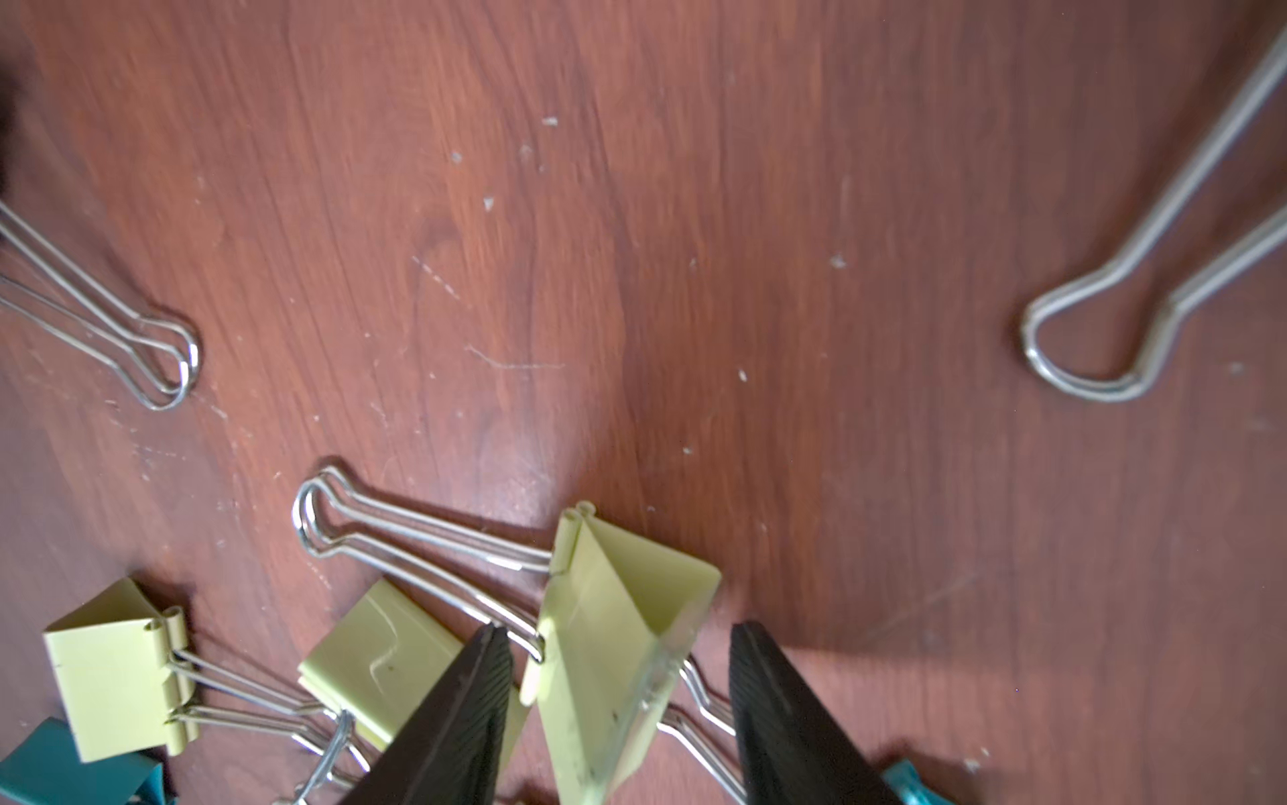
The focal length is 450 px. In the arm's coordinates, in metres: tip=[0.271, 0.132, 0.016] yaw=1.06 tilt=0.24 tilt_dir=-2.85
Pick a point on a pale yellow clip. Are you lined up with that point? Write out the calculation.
Pale yellow clip: pixel (626, 585)
Where the gripper would land: (627, 653)
Gap right in the image ≈ 0.002 m
Gap up in the image ≈ 0.024 m
Image right, in the arm's axes = (cos(yaw), sin(yaw)) = (cos(1.06), sin(1.06)) = (0.489, 0.872)
Image up, in the arm's axes = (-sin(yaw), cos(yaw)) = (-0.872, 0.489)
Move = gap right · image right + gap up · image up = 0.002 · (0.489, 0.872) + 0.024 · (-0.872, 0.489) = (-0.020, 0.013) m
Target = tip + move = (0.271, 0.132) + (-0.020, 0.013) = (0.251, 0.145) m
Distance to move = √((-0.020)² + 0.013²) = 0.024 m
Lined up (within 0.02 m)? 0.024 ≥ 0.02, so no
